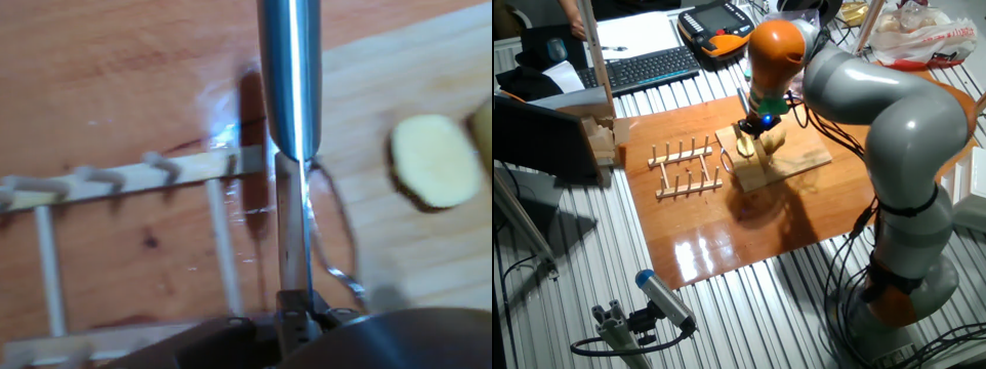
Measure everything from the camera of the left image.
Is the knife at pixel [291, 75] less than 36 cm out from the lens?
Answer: yep
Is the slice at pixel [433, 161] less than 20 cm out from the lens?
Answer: nope
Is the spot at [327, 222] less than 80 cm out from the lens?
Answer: yep
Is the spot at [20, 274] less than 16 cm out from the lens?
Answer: nope
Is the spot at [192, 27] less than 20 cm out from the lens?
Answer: nope
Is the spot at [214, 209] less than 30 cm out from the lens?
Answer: nope
